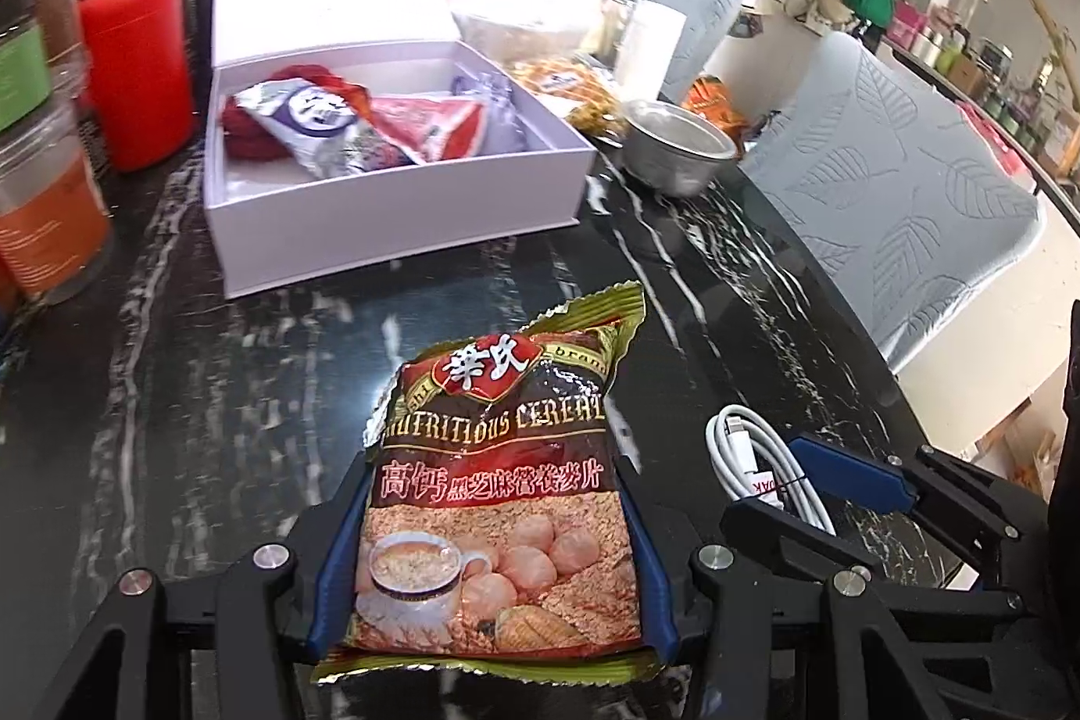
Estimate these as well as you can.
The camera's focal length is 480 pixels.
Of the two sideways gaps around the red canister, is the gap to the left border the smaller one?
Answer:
Yes
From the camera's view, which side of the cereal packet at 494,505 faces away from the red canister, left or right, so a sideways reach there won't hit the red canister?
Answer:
Right
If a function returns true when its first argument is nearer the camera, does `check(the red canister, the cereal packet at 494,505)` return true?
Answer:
No
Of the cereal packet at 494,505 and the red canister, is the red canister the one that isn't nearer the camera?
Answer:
Yes
